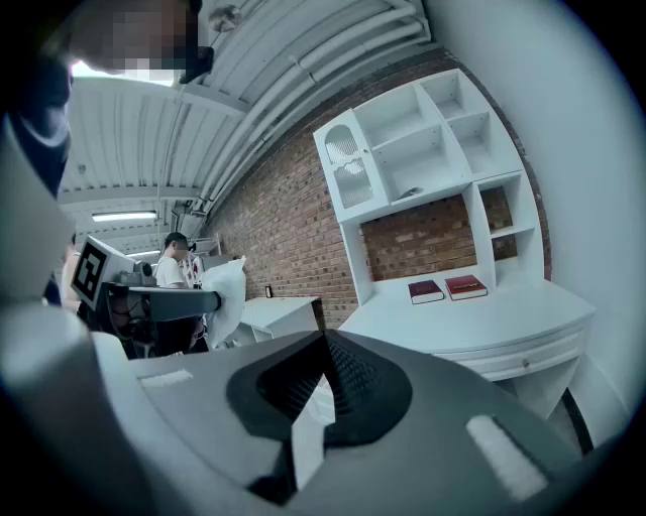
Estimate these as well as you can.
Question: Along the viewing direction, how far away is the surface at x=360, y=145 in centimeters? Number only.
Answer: 70.8

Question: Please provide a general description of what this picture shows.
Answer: A wide-angle view over a dark gripper shows a white desk with a hutch against a brick wall, with people and equipment in the background under a white ceiling with exposed pipes.

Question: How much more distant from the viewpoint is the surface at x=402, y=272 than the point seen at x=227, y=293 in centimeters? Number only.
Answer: 81.6

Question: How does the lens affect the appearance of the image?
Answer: Strong fisheye distortion with dark corners

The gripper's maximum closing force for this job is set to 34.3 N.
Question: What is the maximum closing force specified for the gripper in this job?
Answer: The maximum closing force is specified as 34.3 N.

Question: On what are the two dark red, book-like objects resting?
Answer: On the white desk

